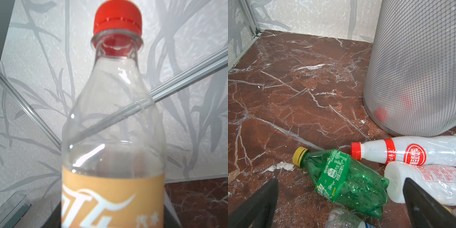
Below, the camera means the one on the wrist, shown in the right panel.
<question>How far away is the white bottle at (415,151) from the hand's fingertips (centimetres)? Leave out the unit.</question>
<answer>18.1</answer>
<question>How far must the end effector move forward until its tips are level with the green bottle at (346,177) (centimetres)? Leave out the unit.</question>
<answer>7.4</answer>
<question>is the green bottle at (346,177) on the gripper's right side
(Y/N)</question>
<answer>Y</answer>
